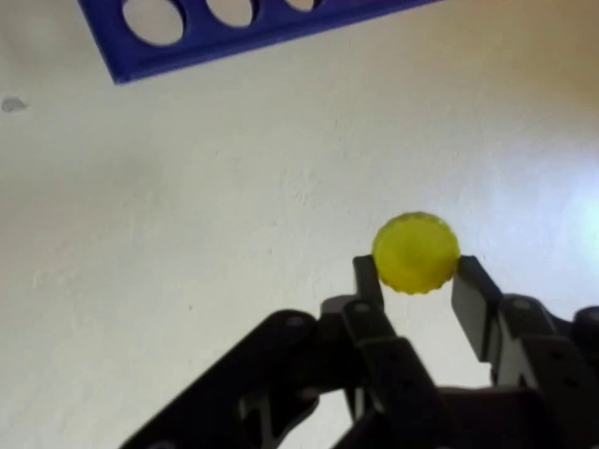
[INFO] nearer of the panel located at (198,33) and the point at (55,49): the panel located at (198,33)
[INFO] distance camera to the point at (387,241): 163 millimetres
[INFO] the point at (529,201) depth (from camera): 632 millimetres
[INFO] the point at (537,130)/the point at (413,40) farther from lens: the point at (537,130)
